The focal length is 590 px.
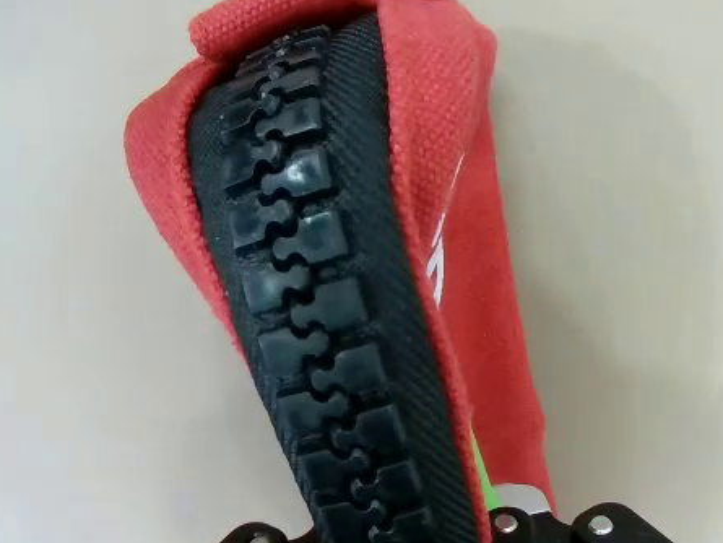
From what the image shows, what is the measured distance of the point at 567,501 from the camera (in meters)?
0.187

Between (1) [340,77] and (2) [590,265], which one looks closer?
(1) [340,77]

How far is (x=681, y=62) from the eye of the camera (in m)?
0.147

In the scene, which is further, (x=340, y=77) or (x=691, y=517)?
(x=691, y=517)

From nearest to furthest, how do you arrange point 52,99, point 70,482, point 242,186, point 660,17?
point 242,186
point 660,17
point 52,99
point 70,482

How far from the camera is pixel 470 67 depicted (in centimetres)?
7.9

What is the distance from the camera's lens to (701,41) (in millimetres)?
144

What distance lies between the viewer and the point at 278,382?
0.221 ft

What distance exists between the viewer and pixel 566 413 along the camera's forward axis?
179 mm

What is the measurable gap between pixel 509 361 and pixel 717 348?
2.94 inches

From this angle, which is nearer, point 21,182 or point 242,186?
point 242,186

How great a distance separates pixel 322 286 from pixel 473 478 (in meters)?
0.034

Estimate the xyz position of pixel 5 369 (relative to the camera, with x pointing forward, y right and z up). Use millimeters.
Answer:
(200, -140, -37)

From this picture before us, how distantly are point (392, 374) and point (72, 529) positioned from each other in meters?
0.224

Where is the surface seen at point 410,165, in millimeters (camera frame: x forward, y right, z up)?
(67, 6, 12)

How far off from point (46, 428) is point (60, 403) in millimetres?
16

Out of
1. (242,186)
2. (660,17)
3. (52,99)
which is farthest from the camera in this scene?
(52,99)

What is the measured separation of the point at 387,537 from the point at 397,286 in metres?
0.033

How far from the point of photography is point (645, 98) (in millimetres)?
151

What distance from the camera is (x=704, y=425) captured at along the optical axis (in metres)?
0.175

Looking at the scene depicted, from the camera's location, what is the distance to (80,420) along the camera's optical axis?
0.661ft

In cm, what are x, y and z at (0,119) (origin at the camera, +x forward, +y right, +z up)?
(17.4, -12.6, 5.4)

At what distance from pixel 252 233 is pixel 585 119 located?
0.124m
